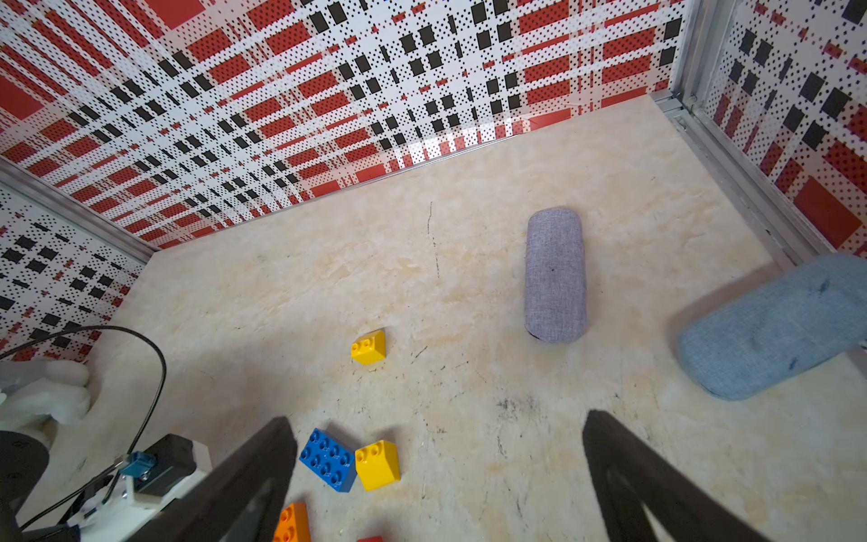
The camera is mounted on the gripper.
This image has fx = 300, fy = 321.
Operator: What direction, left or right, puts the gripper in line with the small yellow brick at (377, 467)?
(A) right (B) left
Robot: B
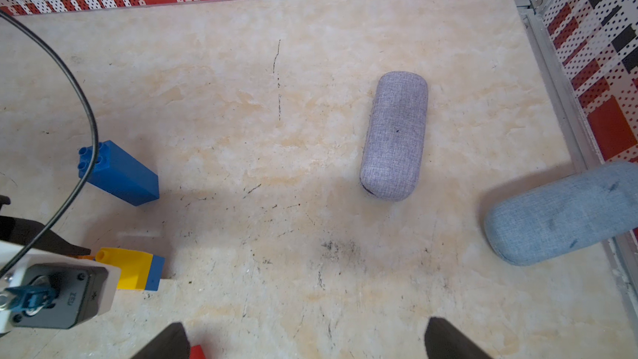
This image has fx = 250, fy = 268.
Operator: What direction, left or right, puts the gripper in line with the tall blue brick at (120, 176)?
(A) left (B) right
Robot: A
